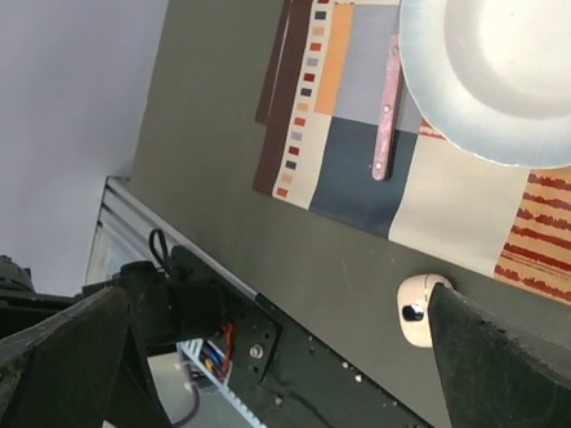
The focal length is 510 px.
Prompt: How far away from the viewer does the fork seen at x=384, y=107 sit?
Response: 16.2 in.

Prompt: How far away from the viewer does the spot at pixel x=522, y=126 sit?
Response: 12.2 in.

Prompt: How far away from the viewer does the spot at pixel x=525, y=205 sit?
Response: 13.3 in.

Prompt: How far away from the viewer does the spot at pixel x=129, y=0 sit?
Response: 26.2 in.

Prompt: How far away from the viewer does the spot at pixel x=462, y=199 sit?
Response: 14.6 in.

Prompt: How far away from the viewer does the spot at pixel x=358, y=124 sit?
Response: 17.3 in.

